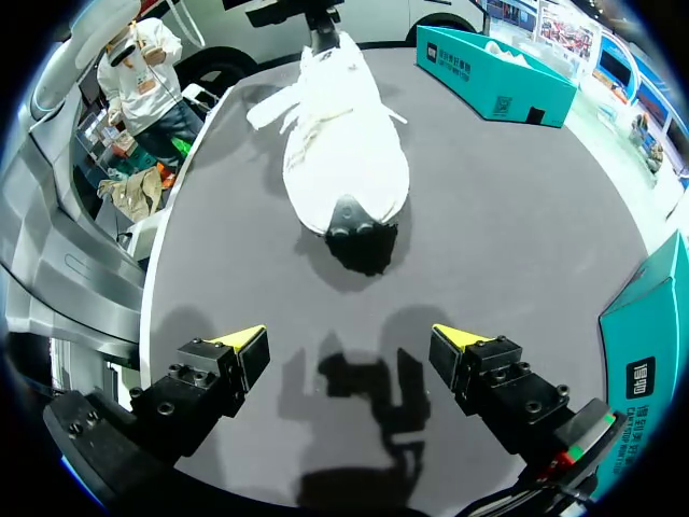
The camera depth at pixel (228, 151) is 38 cm.
Looking through the camera, pixel (252, 219) is about 28 cm away.
In this image, the depth of pixel (479, 94) is roughly 32 cm.
